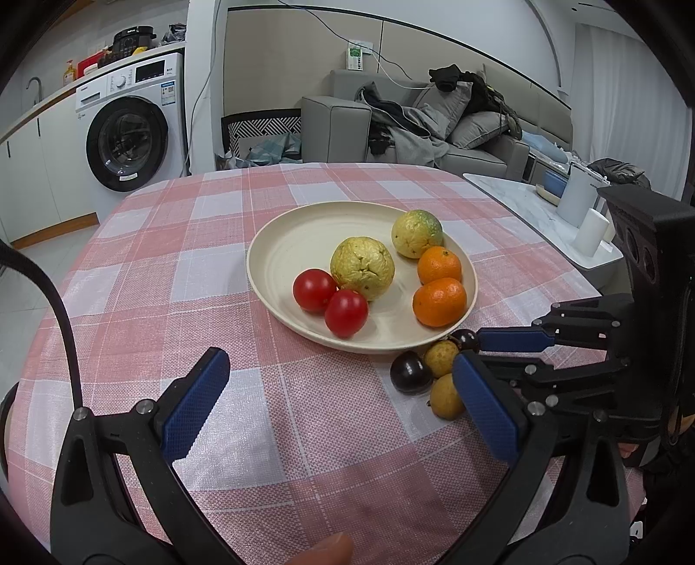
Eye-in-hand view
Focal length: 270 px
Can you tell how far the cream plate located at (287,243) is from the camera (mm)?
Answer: 257 mm
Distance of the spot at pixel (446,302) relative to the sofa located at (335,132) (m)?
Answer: 1.034 m
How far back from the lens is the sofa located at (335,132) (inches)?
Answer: 39.7 in
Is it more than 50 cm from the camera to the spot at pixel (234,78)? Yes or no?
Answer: yes
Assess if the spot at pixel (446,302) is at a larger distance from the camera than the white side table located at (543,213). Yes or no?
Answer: no
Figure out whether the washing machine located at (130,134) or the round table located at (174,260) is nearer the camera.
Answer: the round table
